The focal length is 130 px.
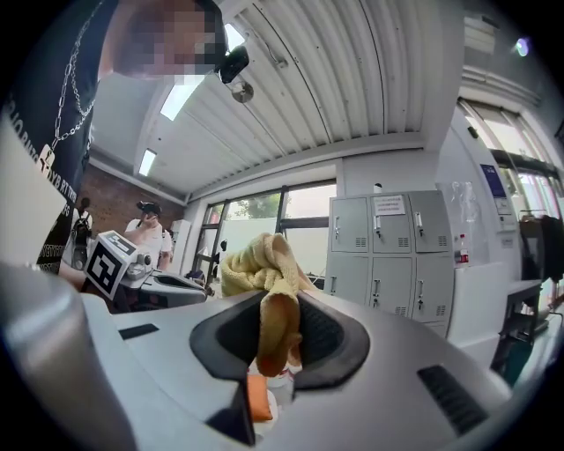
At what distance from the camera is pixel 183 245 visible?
9.902 feet

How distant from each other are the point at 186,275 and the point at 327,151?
162.99 inches

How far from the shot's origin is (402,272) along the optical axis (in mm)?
656

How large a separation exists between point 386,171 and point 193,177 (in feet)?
12.799

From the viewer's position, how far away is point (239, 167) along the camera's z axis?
8.187ft

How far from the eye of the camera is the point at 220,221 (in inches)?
121.24

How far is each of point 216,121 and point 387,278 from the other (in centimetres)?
254.0

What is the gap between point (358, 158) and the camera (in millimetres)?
1558

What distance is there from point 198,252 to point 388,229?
4.071 meters

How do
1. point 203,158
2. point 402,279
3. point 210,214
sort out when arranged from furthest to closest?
point 210,214, point 203,158, point 402,279

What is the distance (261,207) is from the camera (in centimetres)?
262.5

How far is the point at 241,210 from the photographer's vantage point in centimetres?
290.9

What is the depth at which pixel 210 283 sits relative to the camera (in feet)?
8.524

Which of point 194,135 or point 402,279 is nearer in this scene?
point 402,279

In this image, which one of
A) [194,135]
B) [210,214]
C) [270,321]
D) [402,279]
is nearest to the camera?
[270,321]

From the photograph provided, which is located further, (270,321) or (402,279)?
(402,279)

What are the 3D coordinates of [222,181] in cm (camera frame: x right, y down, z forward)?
(-144.8, -100.7, 289.8)

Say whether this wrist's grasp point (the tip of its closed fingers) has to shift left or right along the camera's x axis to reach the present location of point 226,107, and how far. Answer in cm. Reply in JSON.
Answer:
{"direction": "left", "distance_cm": 72.3}

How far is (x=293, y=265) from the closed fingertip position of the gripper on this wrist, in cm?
2.5

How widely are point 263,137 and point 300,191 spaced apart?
3.495 feet

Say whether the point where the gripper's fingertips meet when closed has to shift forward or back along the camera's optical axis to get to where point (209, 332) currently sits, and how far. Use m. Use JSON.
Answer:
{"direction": "back", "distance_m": 0.056}

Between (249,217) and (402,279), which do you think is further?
(249,217)

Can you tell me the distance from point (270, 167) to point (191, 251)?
3.058 m

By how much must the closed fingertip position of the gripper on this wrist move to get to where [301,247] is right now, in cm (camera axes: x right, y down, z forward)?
(29.0, 33.1, 193.8)

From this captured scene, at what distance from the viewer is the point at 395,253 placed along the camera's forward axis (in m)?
0.719

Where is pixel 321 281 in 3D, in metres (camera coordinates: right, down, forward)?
(0.475, 0.735, 1.570)

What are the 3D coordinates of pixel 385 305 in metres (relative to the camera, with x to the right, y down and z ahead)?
(0.650, 0.523, 0.644)
